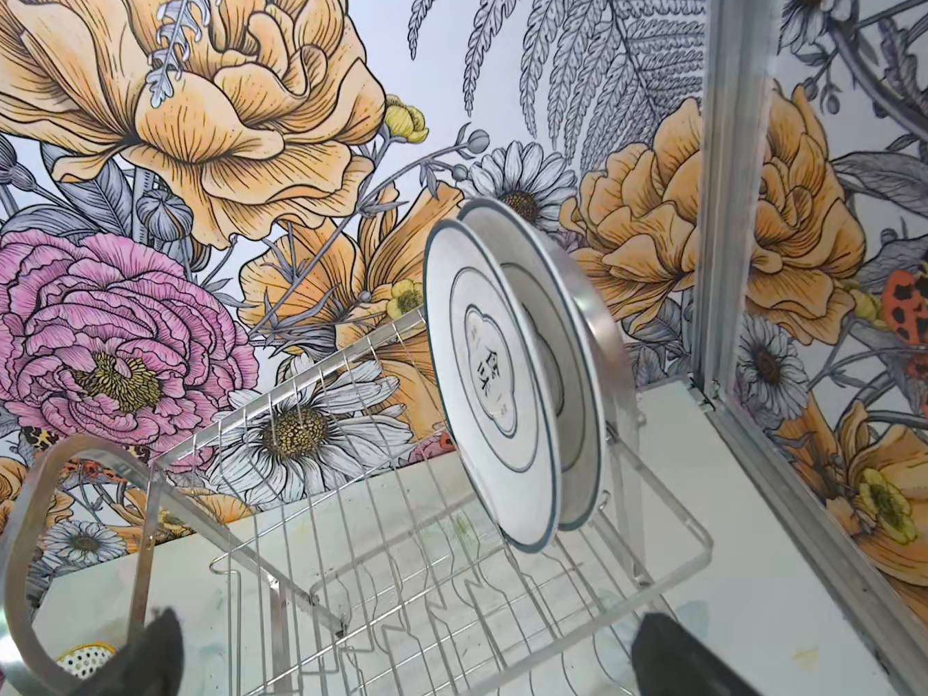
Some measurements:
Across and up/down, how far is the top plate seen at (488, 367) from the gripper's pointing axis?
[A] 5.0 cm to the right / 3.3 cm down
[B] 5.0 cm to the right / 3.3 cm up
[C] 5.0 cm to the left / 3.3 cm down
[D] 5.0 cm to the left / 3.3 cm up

A

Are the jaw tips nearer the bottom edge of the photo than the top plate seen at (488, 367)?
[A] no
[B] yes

B

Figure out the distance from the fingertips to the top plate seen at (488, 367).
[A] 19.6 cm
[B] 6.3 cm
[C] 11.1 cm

A

